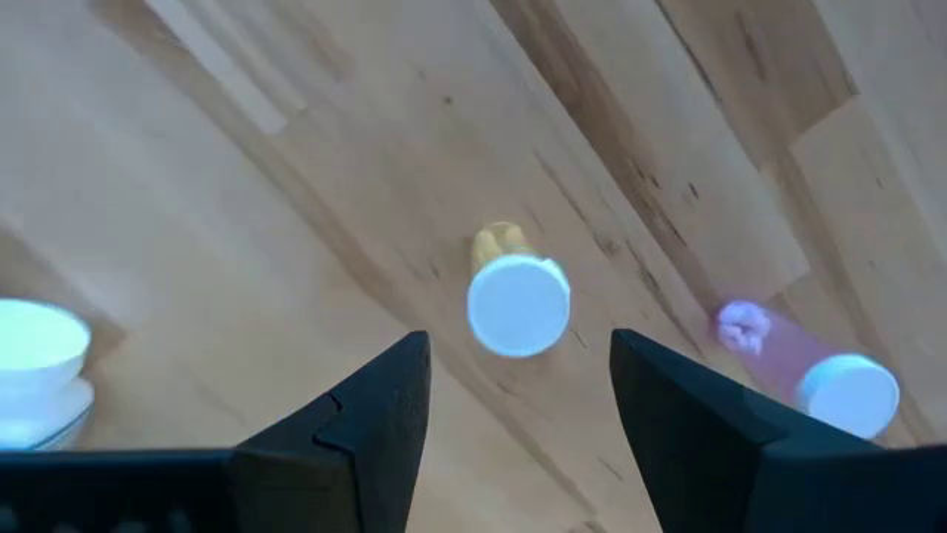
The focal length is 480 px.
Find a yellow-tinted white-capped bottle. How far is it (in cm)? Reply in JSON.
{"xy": [517, 301], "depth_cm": 12.1}
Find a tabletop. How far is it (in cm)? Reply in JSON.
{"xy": [222, 193], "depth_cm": 17.0}
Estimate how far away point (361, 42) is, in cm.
15.8
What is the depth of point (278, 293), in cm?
18.1
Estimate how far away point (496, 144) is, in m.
0.170
